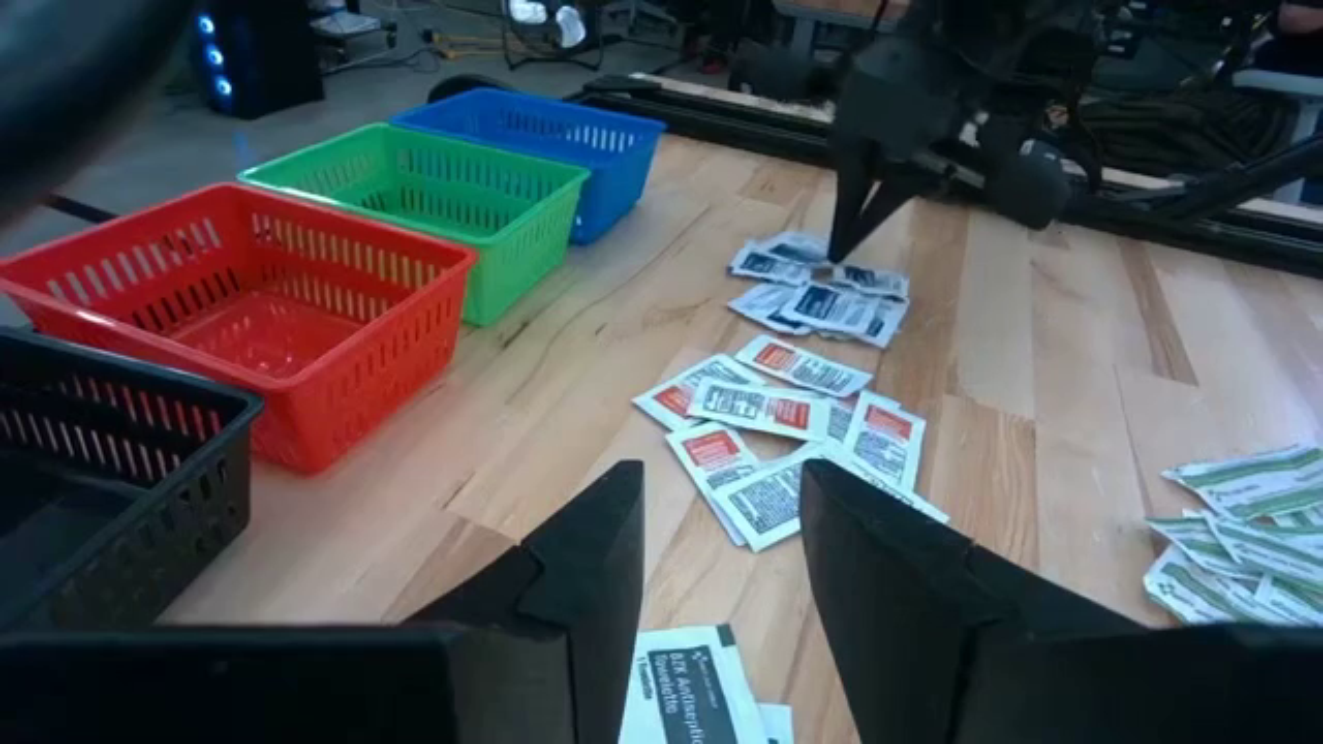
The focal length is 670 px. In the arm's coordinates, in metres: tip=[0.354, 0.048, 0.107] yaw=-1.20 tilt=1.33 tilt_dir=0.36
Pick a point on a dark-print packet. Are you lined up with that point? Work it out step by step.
Dark-print packet: pixel (693, 693)
Spot straight below the gripper: below the image
Gap right in the image ≈ 0.005 m
Gap up in the image ≈ 0.034 m
Image right, in the arm's axes = (cos(yaw), sin(yaw)) = (cos(-1.20), sin(-1.20)) = (0.362, -0.932)
Image up, in the arm's axes = (-sin(yaw), cos(yaw)) = (0.932, 0.362)
Move = gap right * image right + gap up * image up = 0.005 * (0.362, -0.932) + 0.034 * (0.932, 0.362) = (0.033, 0.008) m
New position = tip + move = (0.354, 0.048) + (0.033, 0.008) = (0.387, 0.056) m
Length of the move = sqrt(0.033^2 + 0.008^2) = 0.034 m
Lined up (within 0.02 m)? 0.034 >= 0.02, so no
